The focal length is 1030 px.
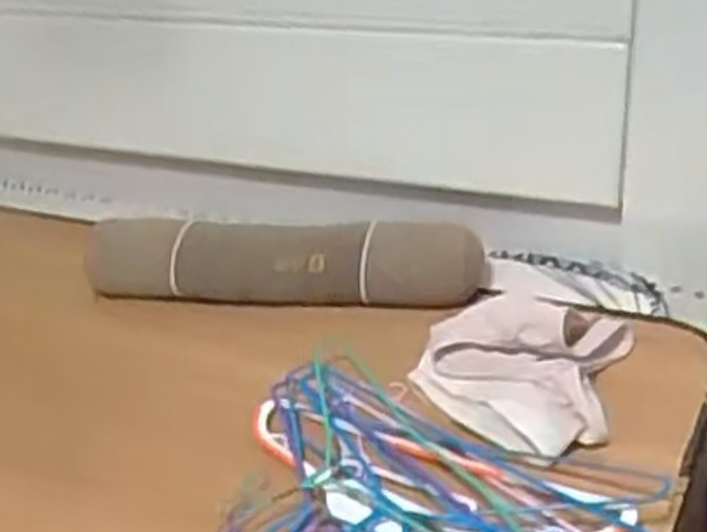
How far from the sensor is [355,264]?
121.1 centimetres

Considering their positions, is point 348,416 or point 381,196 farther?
point 381,196

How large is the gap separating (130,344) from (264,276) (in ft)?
0.62

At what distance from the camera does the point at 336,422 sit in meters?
1.04

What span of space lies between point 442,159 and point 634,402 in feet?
1.39

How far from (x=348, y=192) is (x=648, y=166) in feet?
1.29

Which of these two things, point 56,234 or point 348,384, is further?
point 56,234

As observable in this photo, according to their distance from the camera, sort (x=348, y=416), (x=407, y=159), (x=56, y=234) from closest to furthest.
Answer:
(x=348, y=416) → (x=407, y=159) → (x=56, y=234)

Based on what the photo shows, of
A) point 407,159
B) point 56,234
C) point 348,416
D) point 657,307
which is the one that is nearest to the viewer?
point 348,416

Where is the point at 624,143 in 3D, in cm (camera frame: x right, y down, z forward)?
(33.5, -15.1, 127.6)

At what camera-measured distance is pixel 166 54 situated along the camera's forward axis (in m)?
1.51

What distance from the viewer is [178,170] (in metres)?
1.48

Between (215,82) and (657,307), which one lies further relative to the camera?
(215,82)

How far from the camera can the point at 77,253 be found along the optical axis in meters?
1.44

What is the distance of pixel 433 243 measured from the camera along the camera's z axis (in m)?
1.20

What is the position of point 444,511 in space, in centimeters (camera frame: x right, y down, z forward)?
(8.0, 21.6, 90.7)

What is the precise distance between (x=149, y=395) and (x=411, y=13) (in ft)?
1.87

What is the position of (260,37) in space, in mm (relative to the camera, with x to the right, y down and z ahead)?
(-126, -312, 1398)

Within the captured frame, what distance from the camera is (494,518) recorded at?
889 mm

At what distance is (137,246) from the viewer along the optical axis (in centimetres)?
132.3

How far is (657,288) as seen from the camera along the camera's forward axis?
120.2 centimetres

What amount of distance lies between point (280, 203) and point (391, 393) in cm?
45.2

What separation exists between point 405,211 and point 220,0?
0.38 m
